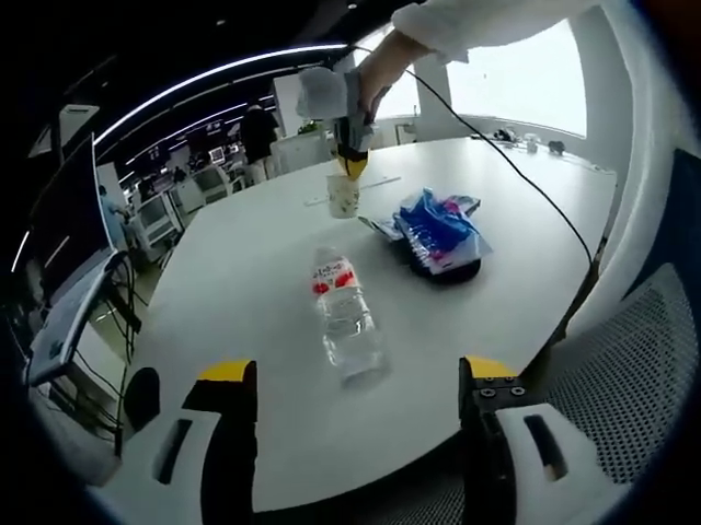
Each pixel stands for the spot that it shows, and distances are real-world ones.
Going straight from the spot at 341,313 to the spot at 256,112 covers 285.2 cm.
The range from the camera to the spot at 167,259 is 223.0 cm.
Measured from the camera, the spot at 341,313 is 20.5 cm away.
